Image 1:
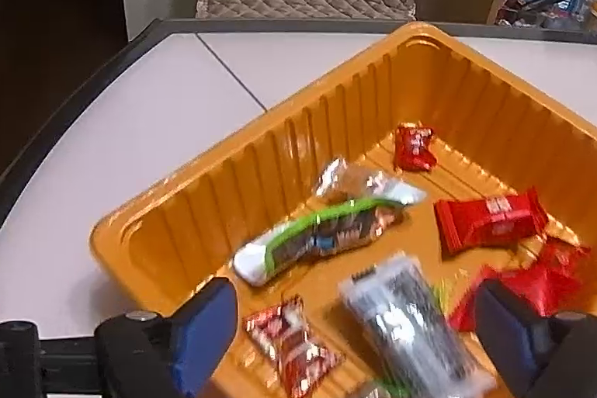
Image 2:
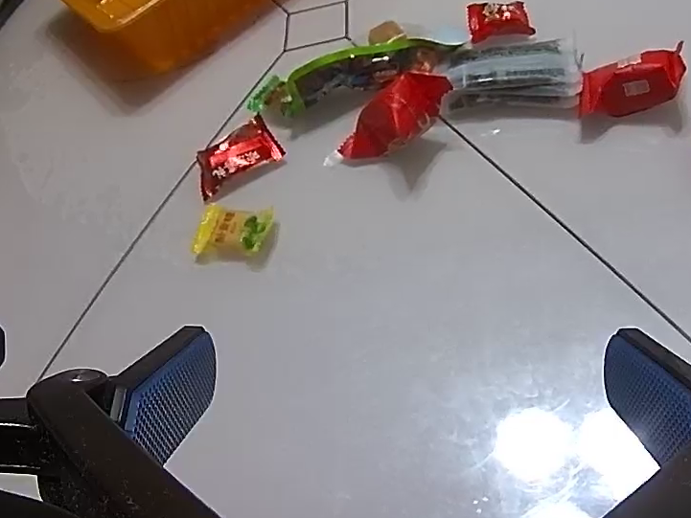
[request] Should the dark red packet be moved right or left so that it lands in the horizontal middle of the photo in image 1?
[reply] Left.
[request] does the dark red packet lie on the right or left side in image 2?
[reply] Left.
